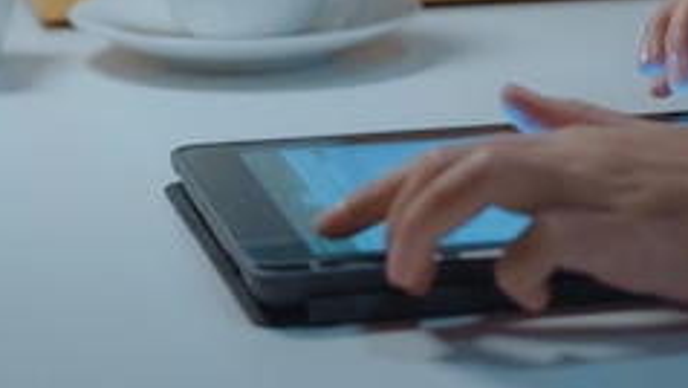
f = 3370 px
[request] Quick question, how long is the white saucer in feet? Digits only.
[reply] 0.5
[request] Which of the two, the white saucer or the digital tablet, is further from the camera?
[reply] white saucer
